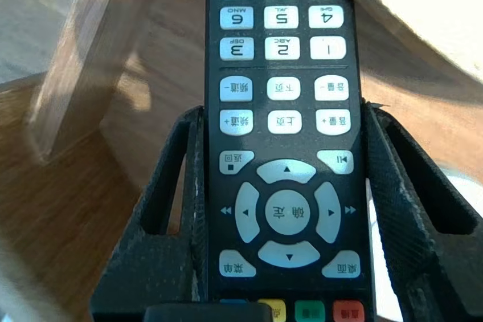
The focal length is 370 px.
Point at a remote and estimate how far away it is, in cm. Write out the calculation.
Location: (281, 25)
Edges: (206, 118), (360, 115)
Apparent size = sqrt((360 - 206)^2 + (118 - 115)^2) = 154 px
Physical size: about 3.7 cm
Depth = focal length * physical size / apparent size = 370 * 3.7 / 154 = 8.9 cm
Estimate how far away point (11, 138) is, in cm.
15.3
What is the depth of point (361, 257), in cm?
8.2
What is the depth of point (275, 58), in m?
0.092
